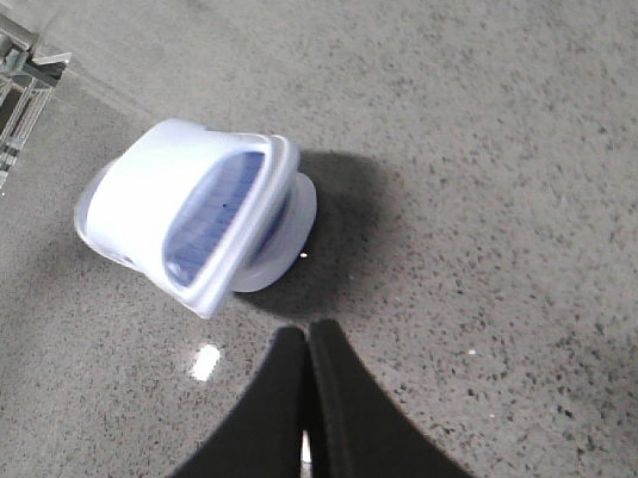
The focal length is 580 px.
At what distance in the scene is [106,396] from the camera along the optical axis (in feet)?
1.357

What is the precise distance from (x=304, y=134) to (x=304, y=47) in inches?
3.29

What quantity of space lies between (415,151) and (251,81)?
0.199 meters

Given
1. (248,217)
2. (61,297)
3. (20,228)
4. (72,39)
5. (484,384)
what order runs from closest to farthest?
(484,384) < (248,217) < (61,297) < (20,228) < (72,39)

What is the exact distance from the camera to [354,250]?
0.309 m

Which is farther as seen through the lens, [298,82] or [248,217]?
[298,82]

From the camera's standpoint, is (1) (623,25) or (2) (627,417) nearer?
(2) (627,417)

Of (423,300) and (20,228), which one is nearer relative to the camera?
(423,300)

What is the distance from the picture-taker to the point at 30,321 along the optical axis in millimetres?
558

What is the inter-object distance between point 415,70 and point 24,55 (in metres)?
0.938

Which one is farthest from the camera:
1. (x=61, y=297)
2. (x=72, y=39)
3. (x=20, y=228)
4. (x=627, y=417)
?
(x=72, y=39)

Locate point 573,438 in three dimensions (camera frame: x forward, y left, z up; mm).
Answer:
(206, -86, -68)

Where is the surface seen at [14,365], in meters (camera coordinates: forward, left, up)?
(0.540, 0.278, -0.115)

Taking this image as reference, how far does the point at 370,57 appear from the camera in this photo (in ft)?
1.196

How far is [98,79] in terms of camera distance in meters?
0.729

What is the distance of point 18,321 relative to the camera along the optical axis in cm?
57.6

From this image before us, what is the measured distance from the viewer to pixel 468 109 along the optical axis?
0.295 metres

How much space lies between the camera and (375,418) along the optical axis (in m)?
0.080

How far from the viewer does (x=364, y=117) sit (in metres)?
0.346

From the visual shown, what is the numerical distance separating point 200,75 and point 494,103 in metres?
0.318

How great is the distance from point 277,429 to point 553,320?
175mm

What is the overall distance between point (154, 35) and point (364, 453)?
2.178ft

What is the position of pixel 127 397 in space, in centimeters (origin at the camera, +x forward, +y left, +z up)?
(39.7, 12.9, -10.6)
